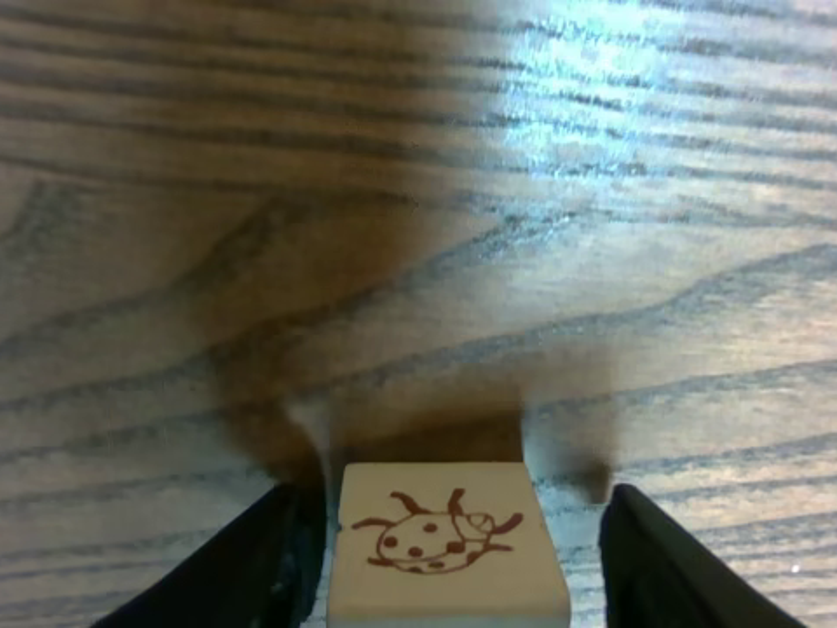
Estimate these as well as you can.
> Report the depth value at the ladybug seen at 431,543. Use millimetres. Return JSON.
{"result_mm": 78}
